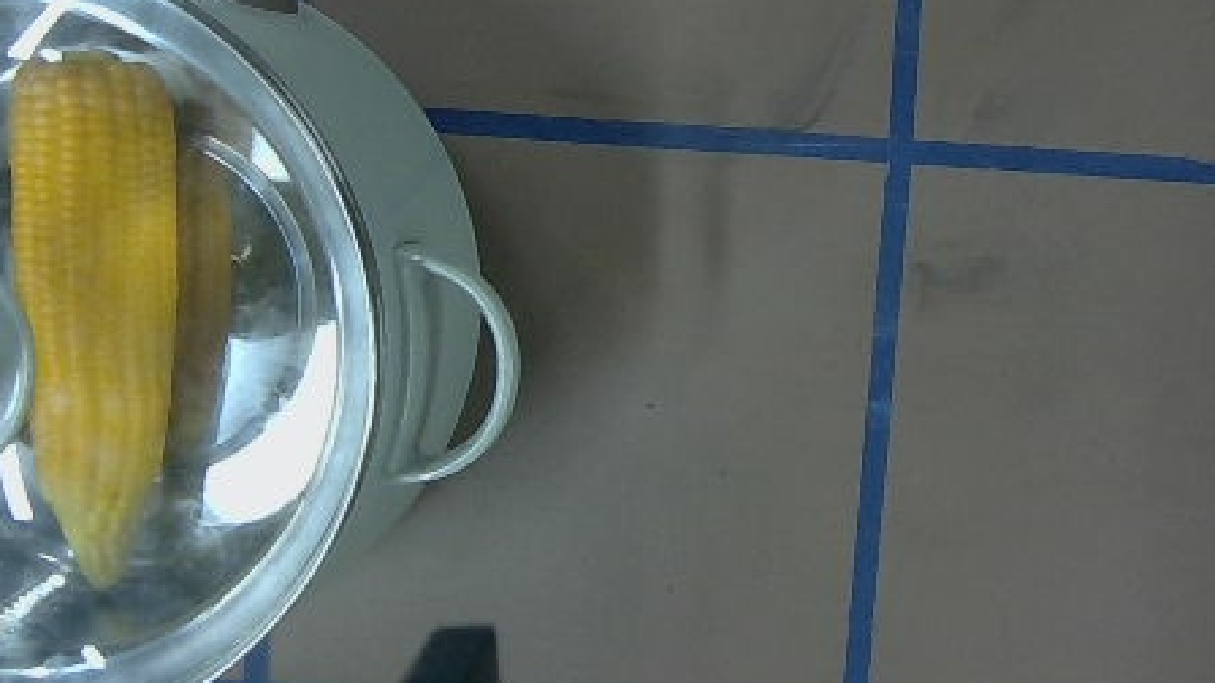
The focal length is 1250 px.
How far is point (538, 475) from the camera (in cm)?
50.4
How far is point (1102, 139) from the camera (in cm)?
49.8
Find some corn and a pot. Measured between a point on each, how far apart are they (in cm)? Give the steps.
Corn: at (96, 120), depth ≈ 39.6 cm
Pot: at (305, 391), depth ≈ 39.7 cm
Gap in the image plane ≈ 10.8 cm
Depth gap = 39.7 - 39.6 = 0.1 cm
Straight-line distance = √(gap in the image plane² + depth gap²) = √(10.8² + 0.1²) = 10.8 cm
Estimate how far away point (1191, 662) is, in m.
0.510
